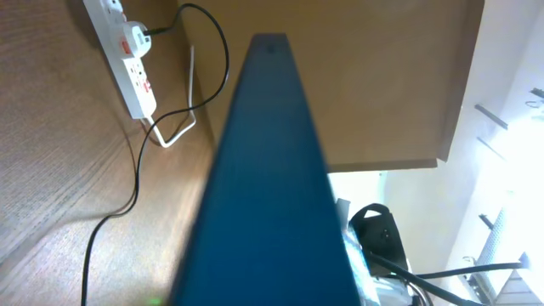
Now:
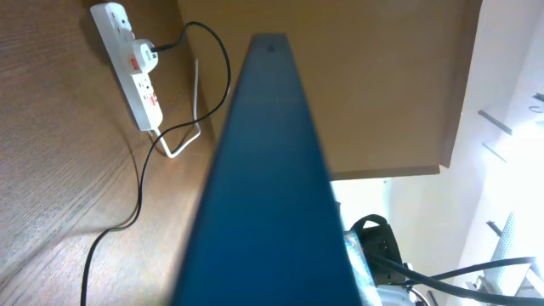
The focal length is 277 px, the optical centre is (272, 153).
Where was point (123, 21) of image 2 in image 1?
[114, 1]
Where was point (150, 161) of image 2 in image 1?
[145, 149]
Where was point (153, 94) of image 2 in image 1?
[146, 81]
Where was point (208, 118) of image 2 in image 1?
[204, 107]
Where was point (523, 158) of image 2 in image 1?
[517, 153]
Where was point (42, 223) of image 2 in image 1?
[26, 215]
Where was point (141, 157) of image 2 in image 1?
[136, 145]
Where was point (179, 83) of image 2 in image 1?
[174, 70]
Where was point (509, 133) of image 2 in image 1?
[505, 127]
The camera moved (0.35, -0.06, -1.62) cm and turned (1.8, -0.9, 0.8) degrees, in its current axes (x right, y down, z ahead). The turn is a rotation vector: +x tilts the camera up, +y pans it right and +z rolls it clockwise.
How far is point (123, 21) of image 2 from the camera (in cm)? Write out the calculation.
In image 1: (114, 1)
Lens distortion: small
Without the rotation = (114, 1) rotated by (-1.8, 0.9, -0.8) degrees = (120, 16)
Shift in y = 16 - 21 = -5 px, too small to triangulate
Depth by eye ~ 43.9 cm
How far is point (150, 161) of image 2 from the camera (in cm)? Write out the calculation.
In image 1: (145, 149)
Lens distortion: small
Without the rotation = (145, 149) rotated by (-1.8, 0.9, -0.8) degrees = (150, 159)
Shift in y = 159 - 161 = -2 px, too small to triangulate
Depth by eye ~ 51.7 cm
